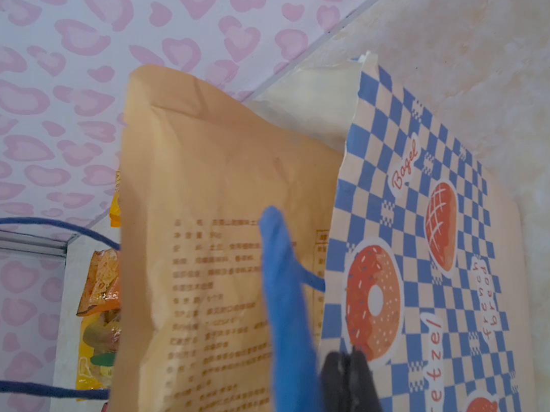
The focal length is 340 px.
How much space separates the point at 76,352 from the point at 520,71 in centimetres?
91.0

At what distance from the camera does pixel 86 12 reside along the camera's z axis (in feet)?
1.71

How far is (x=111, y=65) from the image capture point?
595 mm

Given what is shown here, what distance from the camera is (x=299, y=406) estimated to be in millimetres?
78

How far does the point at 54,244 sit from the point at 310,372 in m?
1.05

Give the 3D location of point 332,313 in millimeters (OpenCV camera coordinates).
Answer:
(20, 34, 116)

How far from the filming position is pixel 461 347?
17.7 cm

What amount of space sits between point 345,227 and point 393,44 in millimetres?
426

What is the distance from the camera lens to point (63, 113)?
0.67 metres

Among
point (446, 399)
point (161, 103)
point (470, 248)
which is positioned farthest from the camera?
point (470, 248)

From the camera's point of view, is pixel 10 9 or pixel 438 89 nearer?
pixel 438 89

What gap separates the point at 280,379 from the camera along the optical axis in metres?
0.09

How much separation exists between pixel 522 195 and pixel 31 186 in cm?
89.3

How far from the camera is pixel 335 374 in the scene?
0.277ft

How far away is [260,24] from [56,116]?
38.8 centimetres

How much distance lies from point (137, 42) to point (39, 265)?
65.1 cm

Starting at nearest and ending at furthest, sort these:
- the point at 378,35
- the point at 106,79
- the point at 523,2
the point at 523,2
the point at 378,35
the point at 106,79

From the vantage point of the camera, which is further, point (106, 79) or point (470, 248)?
point (106, 79)

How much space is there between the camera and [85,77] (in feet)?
2.00

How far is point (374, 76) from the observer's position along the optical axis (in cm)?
15.3

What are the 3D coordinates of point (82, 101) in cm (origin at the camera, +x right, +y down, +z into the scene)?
(-31.9, -17.1, 64.9)

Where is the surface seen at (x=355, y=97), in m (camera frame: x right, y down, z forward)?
(0.041, -0.051, 0.162)

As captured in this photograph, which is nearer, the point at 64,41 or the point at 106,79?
the point at 64,41
